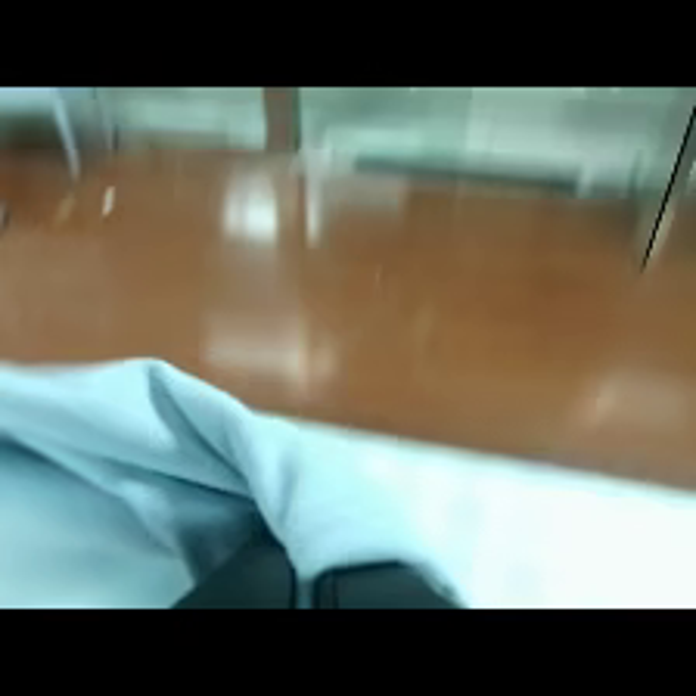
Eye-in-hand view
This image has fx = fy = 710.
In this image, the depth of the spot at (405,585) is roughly 14.1 cm.
